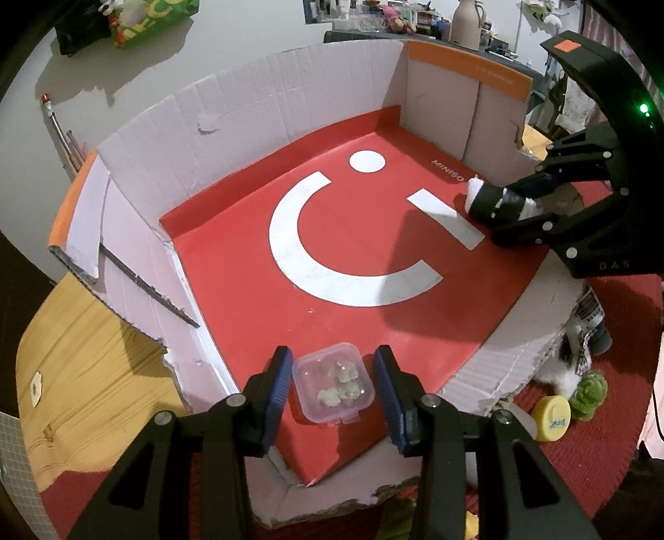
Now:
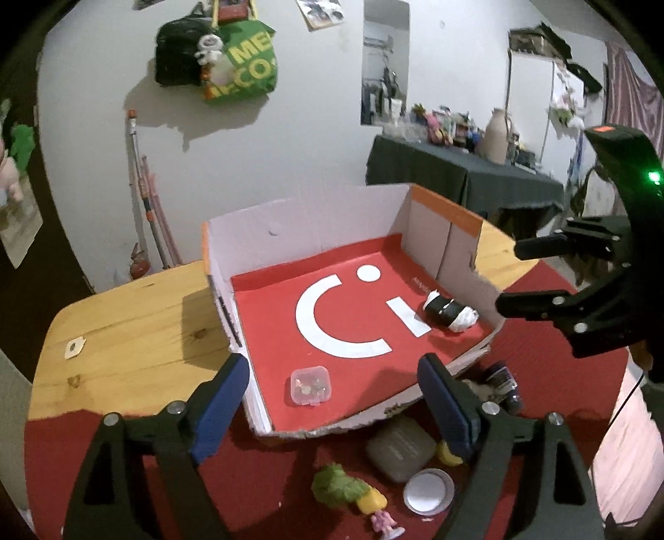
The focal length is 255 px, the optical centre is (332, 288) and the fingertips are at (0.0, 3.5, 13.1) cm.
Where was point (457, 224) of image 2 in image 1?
[491, 84]
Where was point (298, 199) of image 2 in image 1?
[236, 70]
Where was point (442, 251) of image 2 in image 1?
[469, 123]
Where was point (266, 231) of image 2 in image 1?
[195, 130]
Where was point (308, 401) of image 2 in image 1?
[338, 417]
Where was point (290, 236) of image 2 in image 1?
[235, 128]
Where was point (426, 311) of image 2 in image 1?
[473, 208]
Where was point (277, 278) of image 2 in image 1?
[232, 196]
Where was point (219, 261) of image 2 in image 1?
[133, 200]
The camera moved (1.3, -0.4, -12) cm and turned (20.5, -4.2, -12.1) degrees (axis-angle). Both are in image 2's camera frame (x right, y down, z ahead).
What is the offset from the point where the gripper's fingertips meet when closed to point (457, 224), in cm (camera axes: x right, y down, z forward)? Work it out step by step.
In image 1: (491, 84)
Lens distortion: too large to triangulate
Depth: about 28.0 cm
Right of the camera: about 15.4 cm
Down from the camera: about -7.8 cm
Offset = (right, down, depth) - fingertips = (15.4, -7.8, 28.0) - (0.0, 3.5, 13.1) = (15.4, -11.3, 14.9) cm
If I closed now, would that point be between the fingertips? no
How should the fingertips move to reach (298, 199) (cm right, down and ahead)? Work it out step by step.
In image 1: (236, 70)
Lens distortion: too large to triangulate
Depth: about 29.1 cm
Right of the camera: about -4.1 cm
Down from the camera: about -10.7 cm
Offset = (right, down, depth) - fingertips = (-4.1, -10.7, 29.1) - (0.0, 3.5, 13.1) = (-4.1, -14.2, 16.0) cm
If I closed now, would that point be between the fingertips? no
